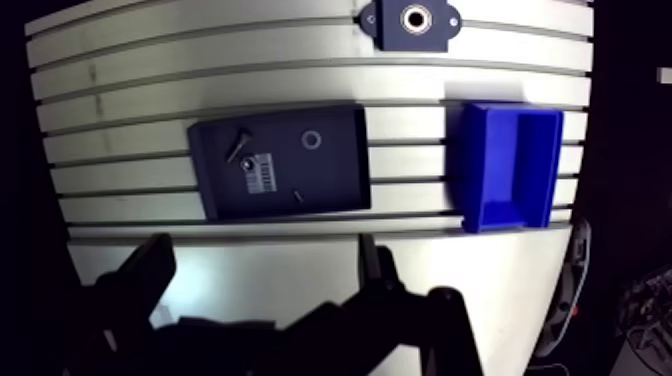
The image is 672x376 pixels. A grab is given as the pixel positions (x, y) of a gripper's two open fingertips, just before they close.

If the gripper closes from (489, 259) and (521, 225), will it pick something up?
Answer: No

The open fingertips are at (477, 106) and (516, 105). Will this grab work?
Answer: No

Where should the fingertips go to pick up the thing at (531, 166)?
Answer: [[453, 225], [490, 189]]

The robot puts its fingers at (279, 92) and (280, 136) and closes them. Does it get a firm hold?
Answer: Yes

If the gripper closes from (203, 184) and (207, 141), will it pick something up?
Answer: No

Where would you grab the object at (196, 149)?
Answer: [[274, 102], [277, 128]]

